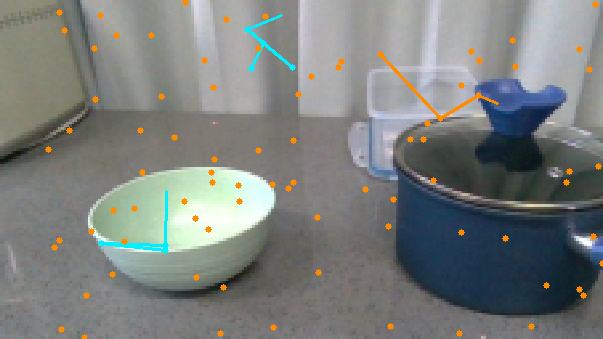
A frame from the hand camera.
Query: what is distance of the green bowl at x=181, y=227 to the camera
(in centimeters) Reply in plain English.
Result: Measured from the camera, the green bowl at x=181, y=227 is 43.0 centimeters away.
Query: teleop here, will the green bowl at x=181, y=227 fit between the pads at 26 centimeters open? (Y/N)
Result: Y
